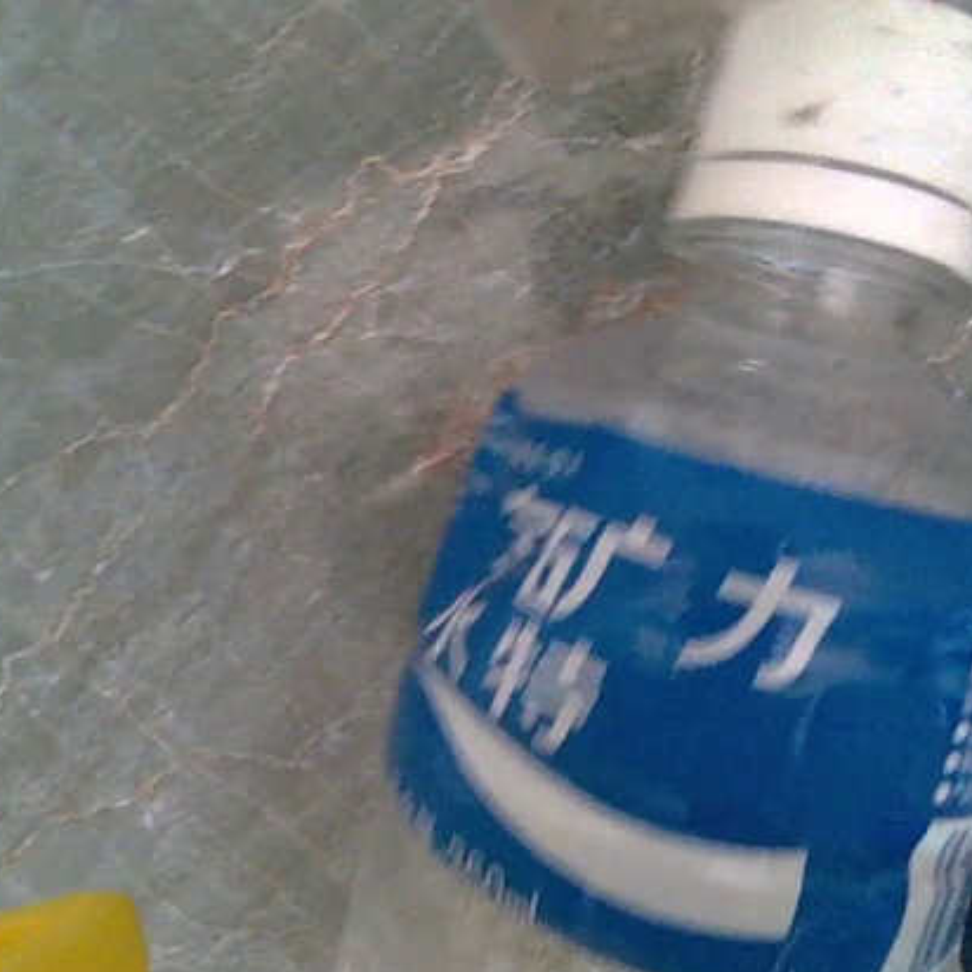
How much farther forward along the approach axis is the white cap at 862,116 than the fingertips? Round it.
3 centimetres
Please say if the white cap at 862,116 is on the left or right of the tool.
Right
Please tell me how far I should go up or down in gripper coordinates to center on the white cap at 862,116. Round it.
Up by 7 centimetres
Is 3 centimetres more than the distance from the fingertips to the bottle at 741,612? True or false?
False
